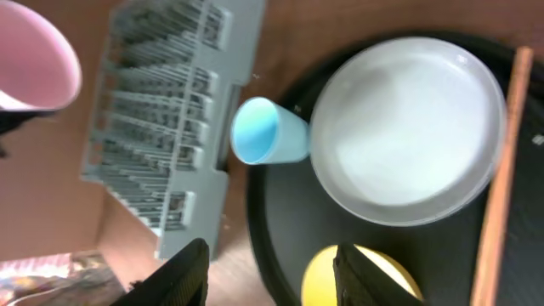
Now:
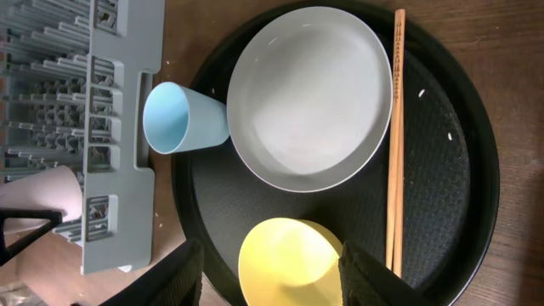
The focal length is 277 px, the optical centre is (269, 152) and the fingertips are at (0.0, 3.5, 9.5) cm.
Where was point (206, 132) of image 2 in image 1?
[289, 148]
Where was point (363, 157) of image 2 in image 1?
[453, 199]
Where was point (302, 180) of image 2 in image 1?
[379, 210]
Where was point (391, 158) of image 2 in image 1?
[491, 206]
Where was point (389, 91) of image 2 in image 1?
[499, 133]
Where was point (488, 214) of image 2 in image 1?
out of view
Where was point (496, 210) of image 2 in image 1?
out of view
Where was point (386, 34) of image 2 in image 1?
[500, 69]
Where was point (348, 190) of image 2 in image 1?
[433, 231]
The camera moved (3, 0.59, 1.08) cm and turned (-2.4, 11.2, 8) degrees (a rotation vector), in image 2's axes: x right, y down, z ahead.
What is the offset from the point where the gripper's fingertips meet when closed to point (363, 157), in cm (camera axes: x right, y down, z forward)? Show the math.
In image 1: (453, 199)
Lens distortion: small, but the point shifts too little to triangulate reliably
Depth ≈ 25.6 cm
Right of the camera = (x - centre x) · depth / focal length = (363 - 269) · 25.6 / 277 = 8.7 cm
Down from the camera = (y - centre y) · depth / focal length = (157 - 152) · 25.6 / 277 = 0.5 cm
From the fingertips = (right, down, depth) - fingertips = (8.7, 0.5, 25.6) - (0.0, 3.5, 9.5) = (8.7, -3.0, 16.1) cm
If I closed now, would that point be between the fingertips? no
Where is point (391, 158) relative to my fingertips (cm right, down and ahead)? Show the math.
In image 1: (491, 206)
Lens distortion: small, but the point shifts too little to triangulate reliably
Depth ≈ 24.3 cm
Right of the camera = (x - centre x) · depth / focal length = (391 - 269) · 24.3 / 277 = 10.7 cm
Down from the camera = (y - centre y) · depth / focal length = (158 - 152) · 24.3 / 277 = 0.5 cm
From the fingertips = (right, down, depth) - fingertips = (10.7, 0.5, 24.3) - (0.0, 3.5, 9.5) = (10.7, -3.0, 14.8) cm
If I closed now, would that point be between the fingertips? no
